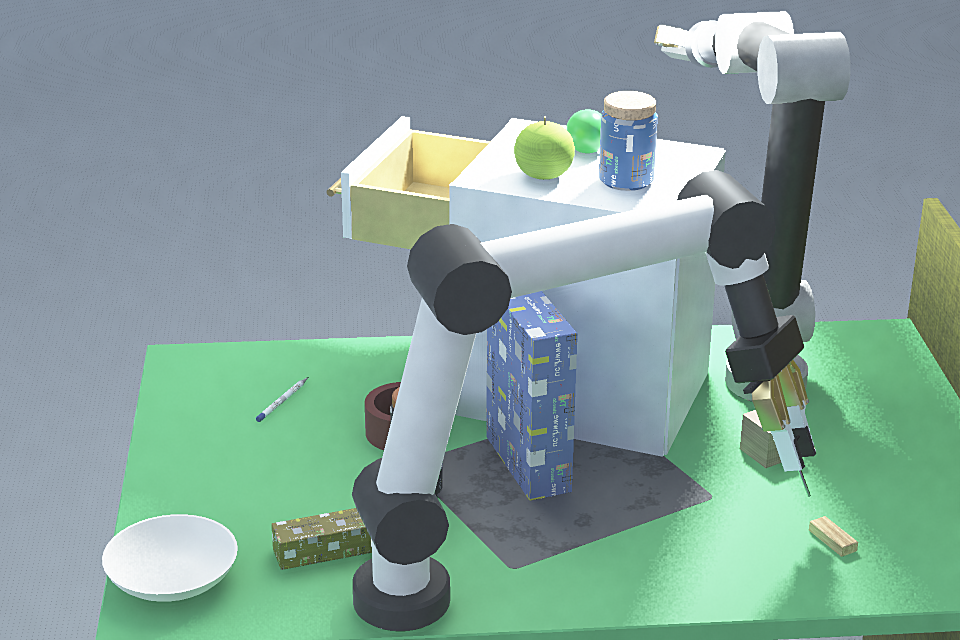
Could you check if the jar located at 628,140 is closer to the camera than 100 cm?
Nope
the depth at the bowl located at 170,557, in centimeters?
206
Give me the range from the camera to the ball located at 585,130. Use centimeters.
224
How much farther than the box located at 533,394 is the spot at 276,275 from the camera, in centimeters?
209
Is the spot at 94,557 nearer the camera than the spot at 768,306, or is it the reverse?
spot at 768,306
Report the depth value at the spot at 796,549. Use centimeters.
208
